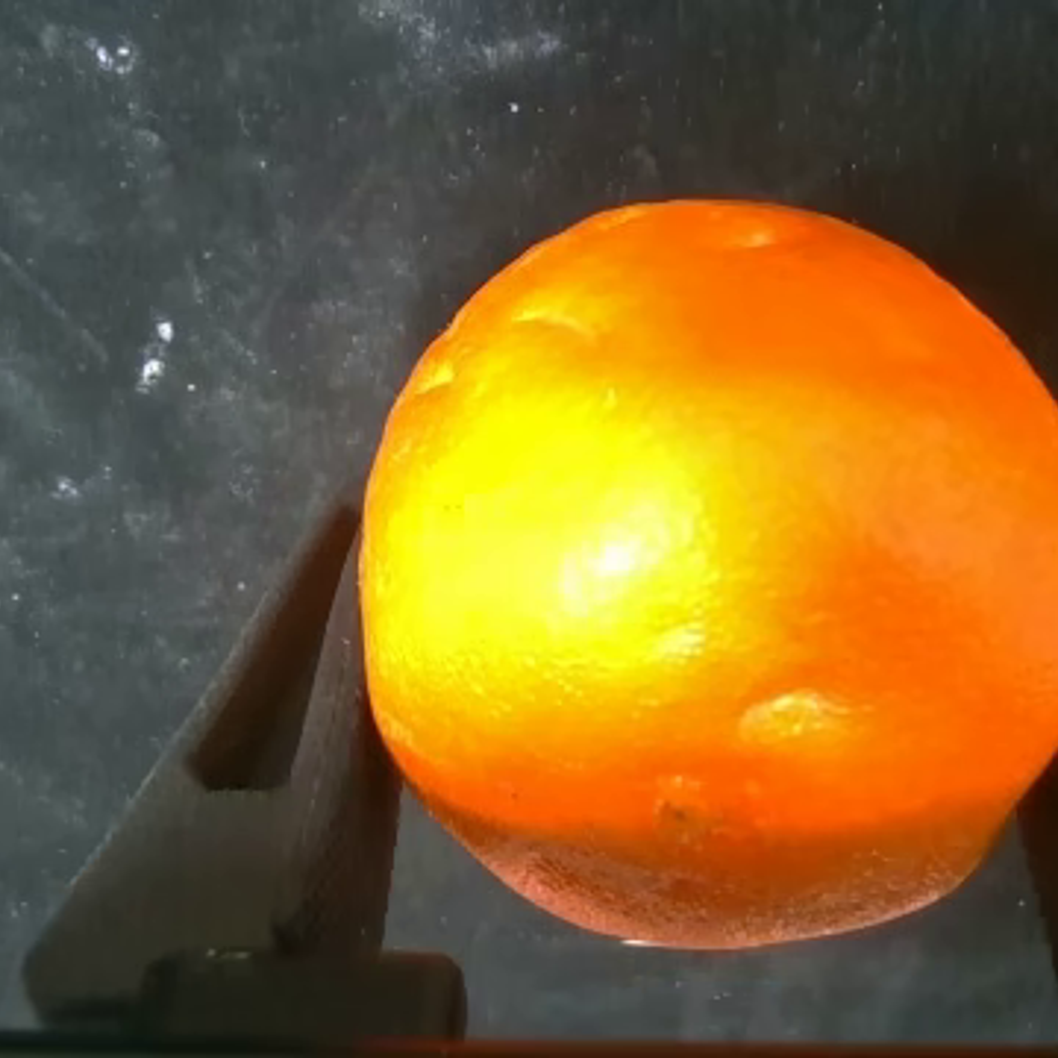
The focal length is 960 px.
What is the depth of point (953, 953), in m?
0.199
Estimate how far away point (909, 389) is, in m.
0.072
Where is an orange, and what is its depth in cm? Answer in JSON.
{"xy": [736, 530], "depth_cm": 6.6}
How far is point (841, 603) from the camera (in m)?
0.067
